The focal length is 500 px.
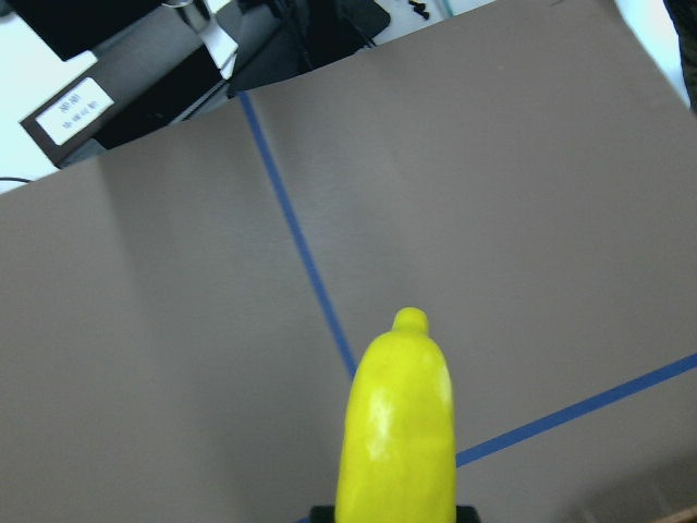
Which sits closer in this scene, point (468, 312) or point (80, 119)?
point (468, 312)

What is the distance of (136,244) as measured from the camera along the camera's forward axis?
50.7 centimetres

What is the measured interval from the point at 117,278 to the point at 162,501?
0.213 m

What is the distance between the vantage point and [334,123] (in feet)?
1.698

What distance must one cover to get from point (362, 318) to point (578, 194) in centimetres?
23.3

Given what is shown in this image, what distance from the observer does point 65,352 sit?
48.4cm

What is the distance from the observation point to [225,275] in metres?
0.487

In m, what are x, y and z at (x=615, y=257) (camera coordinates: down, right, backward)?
(-0.002, 0.238, -0.448)

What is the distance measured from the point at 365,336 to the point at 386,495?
0.331 metres

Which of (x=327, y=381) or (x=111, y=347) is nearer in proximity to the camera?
(x=327, y=381)

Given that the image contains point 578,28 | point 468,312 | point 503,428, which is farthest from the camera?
point 578,28

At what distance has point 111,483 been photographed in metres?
0.445

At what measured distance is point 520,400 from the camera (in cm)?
42.4

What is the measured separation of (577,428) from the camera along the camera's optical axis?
413 millimetres

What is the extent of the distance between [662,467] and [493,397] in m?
0.139

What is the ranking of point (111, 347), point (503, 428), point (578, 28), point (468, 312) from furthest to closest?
point (578, 28), point (111, 347), point (468, 312), point (503, 428)

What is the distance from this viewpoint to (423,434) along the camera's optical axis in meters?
0.133

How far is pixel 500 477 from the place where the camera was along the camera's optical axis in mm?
410

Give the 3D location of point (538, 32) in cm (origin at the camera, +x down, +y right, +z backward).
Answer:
(-23.6, 19.7, -51.9)

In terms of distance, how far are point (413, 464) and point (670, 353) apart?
388mm

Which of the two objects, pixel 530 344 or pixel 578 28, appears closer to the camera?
pixel 530 344

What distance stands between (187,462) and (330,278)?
8.12 inches

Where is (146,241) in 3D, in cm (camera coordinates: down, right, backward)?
(-1.8, -20.4, -50.6)
